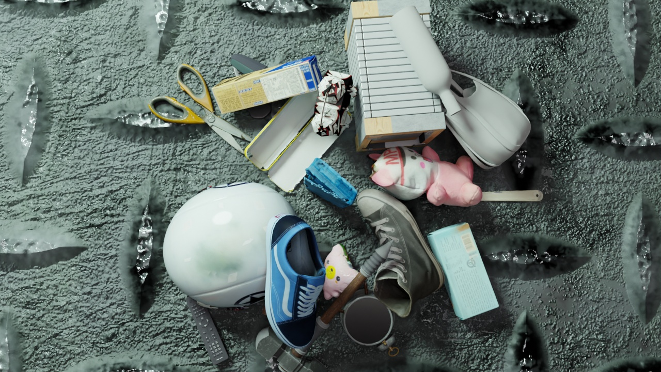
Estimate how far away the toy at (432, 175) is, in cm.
90.6
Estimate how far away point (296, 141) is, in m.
0.923
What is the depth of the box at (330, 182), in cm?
83.5
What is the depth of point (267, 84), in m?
0.868
